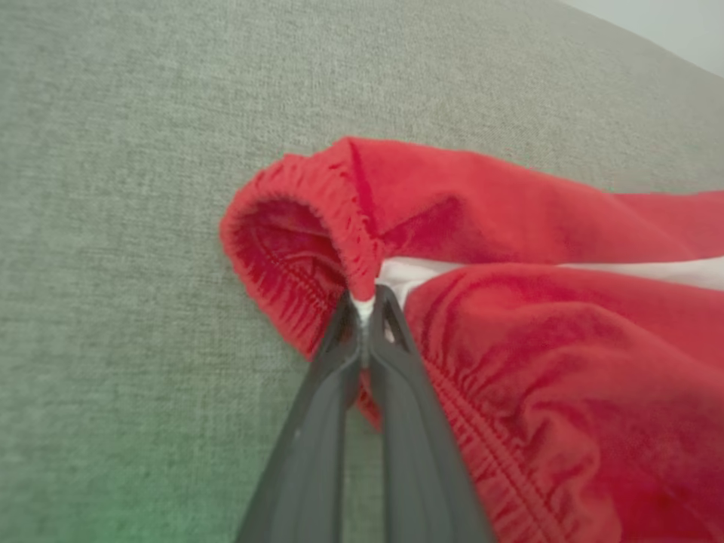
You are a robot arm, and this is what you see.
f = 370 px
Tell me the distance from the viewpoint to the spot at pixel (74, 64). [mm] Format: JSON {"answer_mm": 108}
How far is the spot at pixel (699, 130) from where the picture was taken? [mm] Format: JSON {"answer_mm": 243}
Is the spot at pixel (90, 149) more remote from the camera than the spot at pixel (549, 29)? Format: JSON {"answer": false}
